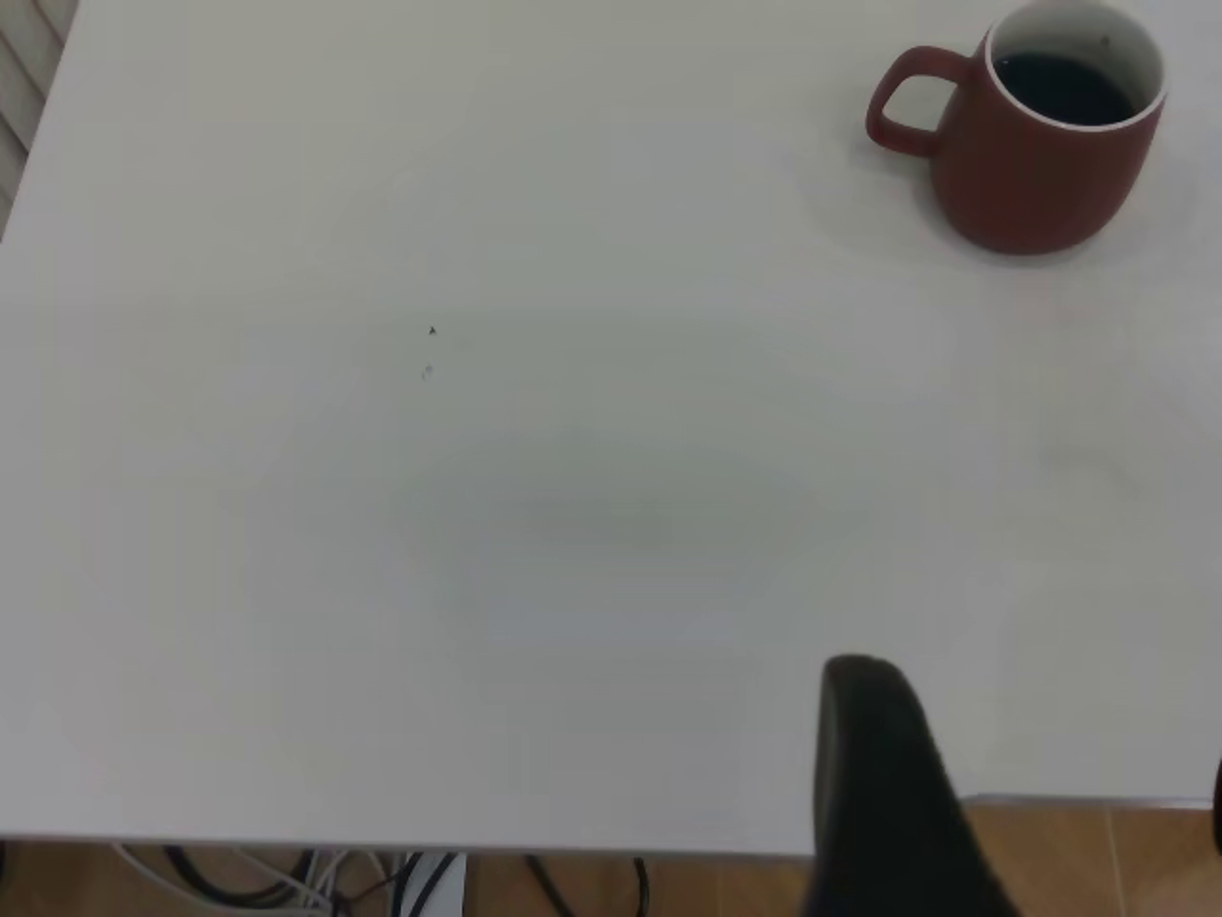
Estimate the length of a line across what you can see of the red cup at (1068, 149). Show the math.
Actual span: about 9.6 cm
Edges: (977, 49), (1119, 204)
Span in the image = sqrt((1119 - 977)^2 + (204 - 49)^2) = 210 px
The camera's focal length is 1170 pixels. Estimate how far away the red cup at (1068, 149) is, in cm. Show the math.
Distance from the camera = focal length * actual span / span in the image = 1170 * 9.6 / 210 = 53.5 cm
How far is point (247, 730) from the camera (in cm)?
46.0
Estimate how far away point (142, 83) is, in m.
0.596
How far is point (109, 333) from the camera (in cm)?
53.5
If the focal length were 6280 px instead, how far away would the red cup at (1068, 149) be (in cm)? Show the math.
Distance from the camera = focal length * actual span / span in the image = 6280 * 9.6 / 210 = 287.1 cm
